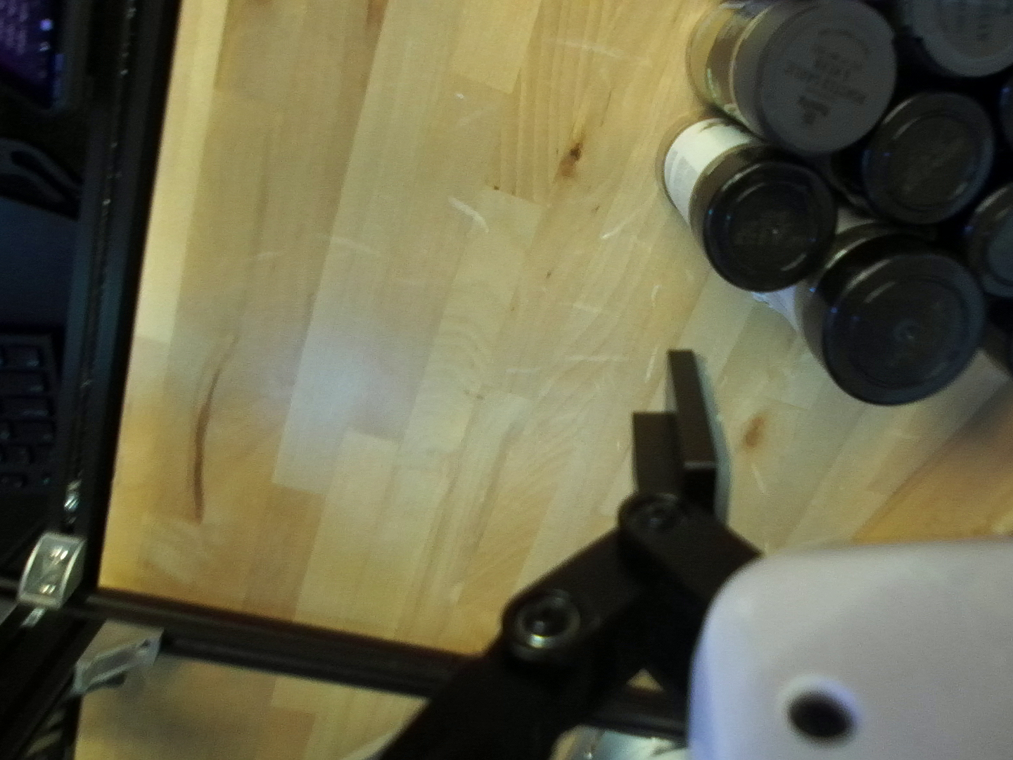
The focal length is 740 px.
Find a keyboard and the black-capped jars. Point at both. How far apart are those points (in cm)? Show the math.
Keyboard: at (3, 408), depth ~ 54.1 cm
Black-capped jars: at (894, 322), depth ~ 23.4 cm
Gap across the image ~ 53.8 cm
Depth gap = 54.1 - 23.4 = 30.7 cm
Distance = sqrt(gap across the image**2 + depth gap**2) = sqrt(53.8**2 + 30.7**2) = 61.9 cm
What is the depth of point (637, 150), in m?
0.33
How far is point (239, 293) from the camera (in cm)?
33.8
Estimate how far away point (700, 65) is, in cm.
28.7
